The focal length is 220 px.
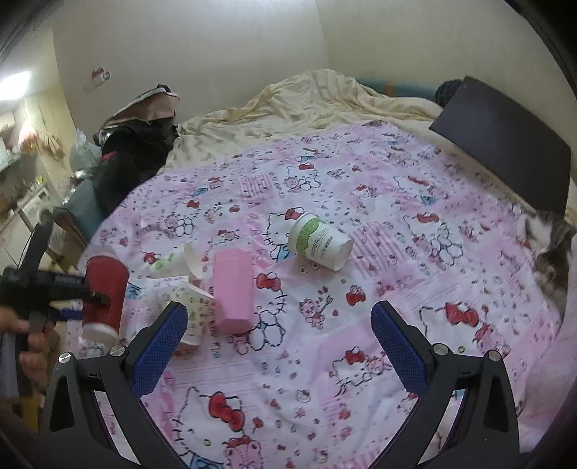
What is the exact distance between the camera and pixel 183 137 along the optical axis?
1189mm

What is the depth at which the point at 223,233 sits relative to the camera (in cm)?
45.7

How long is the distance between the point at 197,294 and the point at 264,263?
0.15 meters

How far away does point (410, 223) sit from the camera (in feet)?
1.18

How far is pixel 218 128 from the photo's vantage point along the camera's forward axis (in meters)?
1.17

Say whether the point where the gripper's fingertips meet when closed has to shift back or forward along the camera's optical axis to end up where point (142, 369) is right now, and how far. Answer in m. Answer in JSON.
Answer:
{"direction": "back", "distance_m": 0.066}

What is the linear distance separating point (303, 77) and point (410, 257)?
1.45 meters

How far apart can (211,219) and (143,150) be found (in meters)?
0.82

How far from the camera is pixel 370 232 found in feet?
1.17

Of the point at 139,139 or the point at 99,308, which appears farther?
the point at 139,139

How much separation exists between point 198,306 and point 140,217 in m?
0.45

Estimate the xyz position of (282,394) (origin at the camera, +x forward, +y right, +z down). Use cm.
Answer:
(21.3, 0.4, 18.0)

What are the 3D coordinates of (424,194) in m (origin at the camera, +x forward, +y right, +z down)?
(0.410, 0.323, -0.099)

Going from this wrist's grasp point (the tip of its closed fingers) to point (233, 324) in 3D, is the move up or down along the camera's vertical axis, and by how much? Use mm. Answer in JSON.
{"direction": "down", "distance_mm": 74}

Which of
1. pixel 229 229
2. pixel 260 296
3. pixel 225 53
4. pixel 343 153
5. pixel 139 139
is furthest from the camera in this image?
pixel 225 53

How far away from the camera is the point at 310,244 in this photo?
1.043 feet

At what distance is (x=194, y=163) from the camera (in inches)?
34.59

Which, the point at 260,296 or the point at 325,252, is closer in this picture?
the point at 325,252

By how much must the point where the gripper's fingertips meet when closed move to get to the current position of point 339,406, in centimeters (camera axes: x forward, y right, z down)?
(5.9, 6.5, 14.8)

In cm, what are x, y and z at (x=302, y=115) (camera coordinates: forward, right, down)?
(108.3, 12.7, -68.4)

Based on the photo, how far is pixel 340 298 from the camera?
11.80 inches

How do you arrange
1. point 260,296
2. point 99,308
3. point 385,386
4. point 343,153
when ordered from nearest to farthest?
point 385,386
point 99,308
point 260,296
point 343,153

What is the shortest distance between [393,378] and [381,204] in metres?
0.33

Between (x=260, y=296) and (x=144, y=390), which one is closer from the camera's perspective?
(x=144, y=390)

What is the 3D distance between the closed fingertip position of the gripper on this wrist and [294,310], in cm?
19.0

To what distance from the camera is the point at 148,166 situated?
3.144 ft

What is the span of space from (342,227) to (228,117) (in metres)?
1.26
